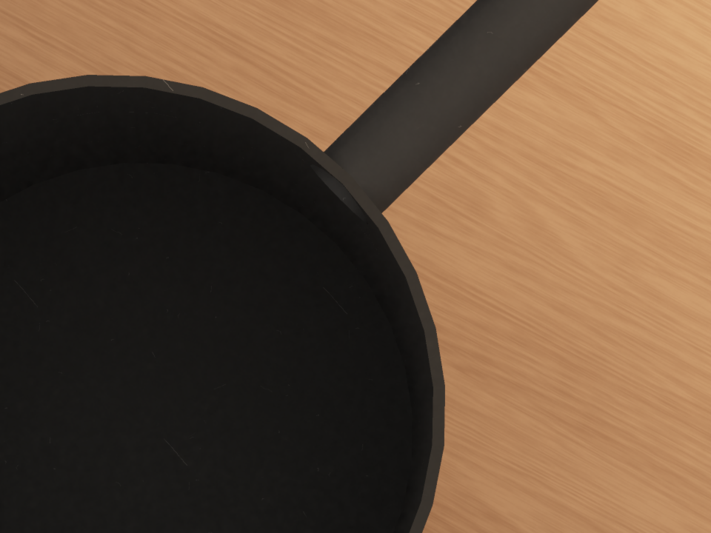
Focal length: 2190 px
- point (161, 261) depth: 64.2 centimetres.
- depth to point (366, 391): 63.7 centimetres.
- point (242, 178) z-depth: 64.0 centimetres.
